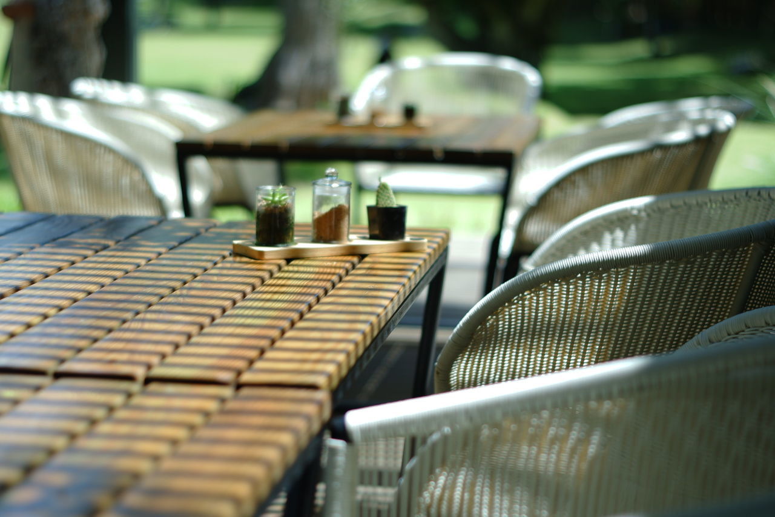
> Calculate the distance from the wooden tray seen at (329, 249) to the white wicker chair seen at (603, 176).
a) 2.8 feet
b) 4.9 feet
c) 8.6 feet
a)
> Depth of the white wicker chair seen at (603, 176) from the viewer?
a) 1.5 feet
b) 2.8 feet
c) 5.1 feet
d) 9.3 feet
d)
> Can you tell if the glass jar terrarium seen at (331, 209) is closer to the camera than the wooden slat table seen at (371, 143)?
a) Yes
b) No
a)
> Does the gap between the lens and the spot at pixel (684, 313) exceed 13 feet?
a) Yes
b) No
b)
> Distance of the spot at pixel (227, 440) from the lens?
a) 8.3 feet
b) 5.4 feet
b)
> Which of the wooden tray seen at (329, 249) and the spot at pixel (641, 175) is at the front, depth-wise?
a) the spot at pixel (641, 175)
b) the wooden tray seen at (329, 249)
b)
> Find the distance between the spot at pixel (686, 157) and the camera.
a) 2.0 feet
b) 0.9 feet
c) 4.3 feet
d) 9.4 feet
d)
